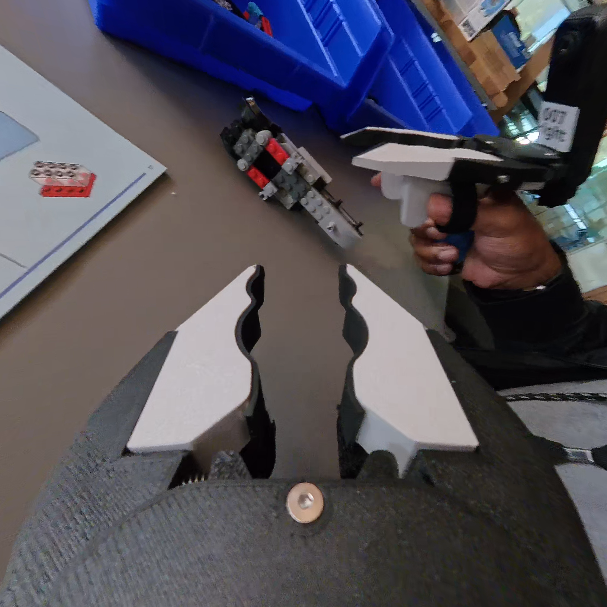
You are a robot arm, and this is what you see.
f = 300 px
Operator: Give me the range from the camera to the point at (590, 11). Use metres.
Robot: 0.184 m.
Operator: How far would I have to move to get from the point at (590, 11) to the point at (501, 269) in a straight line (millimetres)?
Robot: 173 mm.
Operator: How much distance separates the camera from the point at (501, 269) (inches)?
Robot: 10.6 in.
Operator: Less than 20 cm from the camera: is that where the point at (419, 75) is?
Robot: No.
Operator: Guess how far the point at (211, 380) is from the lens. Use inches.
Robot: 3.1 in.
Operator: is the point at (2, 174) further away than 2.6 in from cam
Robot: Yes.
